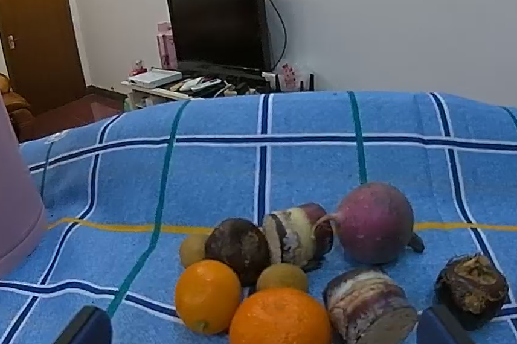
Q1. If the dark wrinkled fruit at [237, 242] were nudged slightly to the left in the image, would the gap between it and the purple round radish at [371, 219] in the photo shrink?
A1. no

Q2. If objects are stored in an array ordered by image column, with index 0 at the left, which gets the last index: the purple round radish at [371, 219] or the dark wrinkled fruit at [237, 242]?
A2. the purple round radish

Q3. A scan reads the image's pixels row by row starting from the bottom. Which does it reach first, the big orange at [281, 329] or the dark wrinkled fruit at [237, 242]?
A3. the big orange

